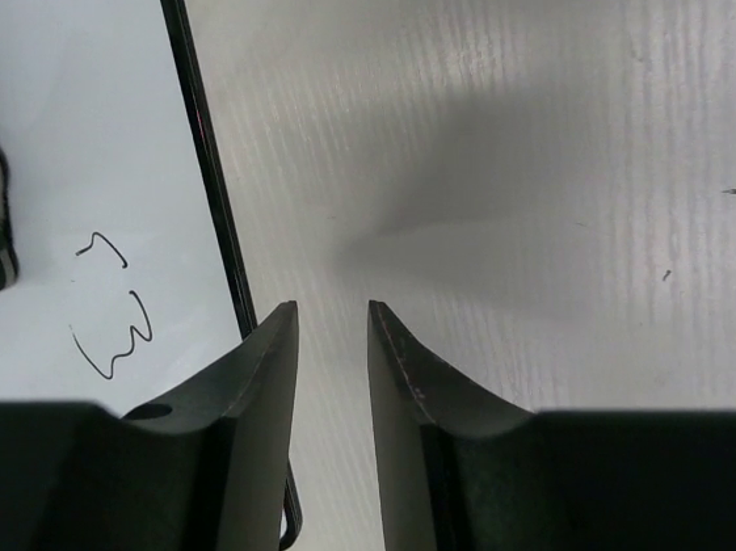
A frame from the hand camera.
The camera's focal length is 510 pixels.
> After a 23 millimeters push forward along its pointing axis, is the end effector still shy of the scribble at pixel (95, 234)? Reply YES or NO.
YES.
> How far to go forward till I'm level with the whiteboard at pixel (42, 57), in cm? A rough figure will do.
Around 9 centimeters to go.
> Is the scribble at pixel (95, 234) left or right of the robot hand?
My answer: left.
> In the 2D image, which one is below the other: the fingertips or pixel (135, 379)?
Pixel (135, 379) appears below the fingertips in the 2D image.
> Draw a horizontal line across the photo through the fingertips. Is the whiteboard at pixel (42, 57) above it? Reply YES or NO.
YES.
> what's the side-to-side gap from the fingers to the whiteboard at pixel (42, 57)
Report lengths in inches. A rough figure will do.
It's 4 inches left.
